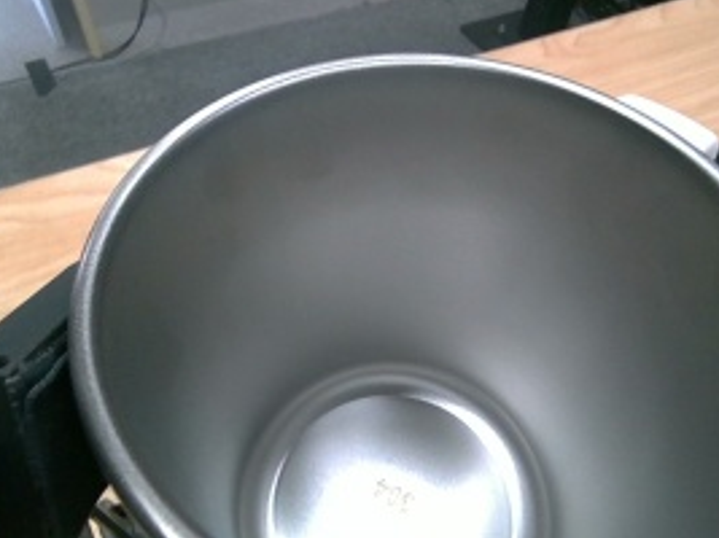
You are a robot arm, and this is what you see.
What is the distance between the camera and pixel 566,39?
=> 16.9 inches
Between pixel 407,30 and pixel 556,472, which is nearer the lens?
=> pixel 556,472
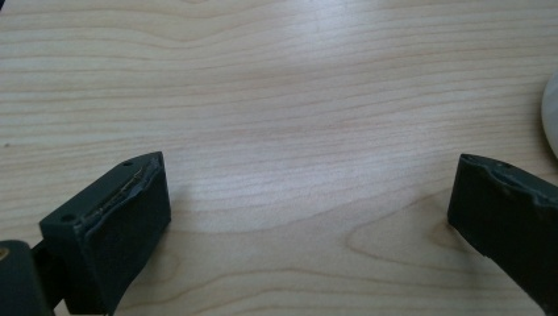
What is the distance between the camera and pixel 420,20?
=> 5.3 inches
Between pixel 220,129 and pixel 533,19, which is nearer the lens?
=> pixel 220,129
